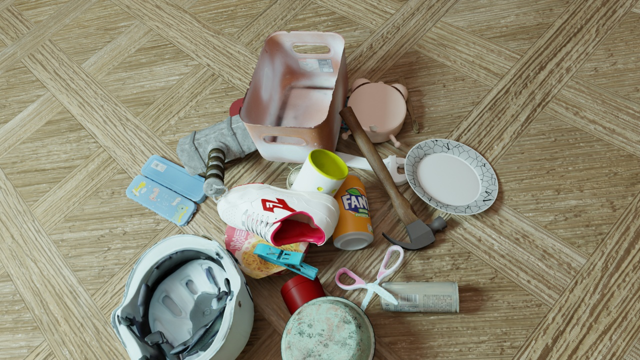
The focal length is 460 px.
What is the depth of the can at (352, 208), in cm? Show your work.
Edge pixels: (352, 175), (352, 250)
True size ≈ 15.0 cm
Apparent size = 250 − 175 = 75 px
Distance from the camera = focal length × true size / apparent size = 460 × 15.0 / 75 = 92.0 cm
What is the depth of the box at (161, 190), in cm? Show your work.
Edge pixels: (142, 166), (204, 200)
True size ≈ 16.7 cm
Apparent size = √((204 − 142)² + (200 − 166)²) = 71 px
Distance from the camera = focal length × true size / apparent size = 460 × 16.7 / 71 = 108.2 cm
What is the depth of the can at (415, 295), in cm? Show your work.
Edge pixels: (380, 298), (458, 298)
True size ≈ 13.9 cm
Apparent size = 458 − 380 = 78 px
Distance from the camera = focal length × true size / apparent size = 460 × 13.9 / 78 = 82.0 cm
